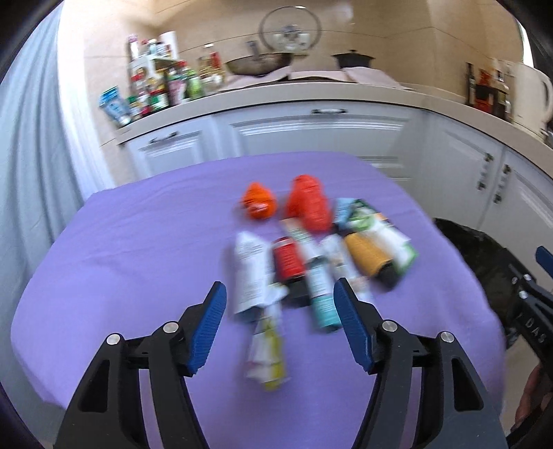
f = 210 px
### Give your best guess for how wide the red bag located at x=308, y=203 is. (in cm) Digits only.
5.0

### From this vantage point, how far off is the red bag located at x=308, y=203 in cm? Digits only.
23.5

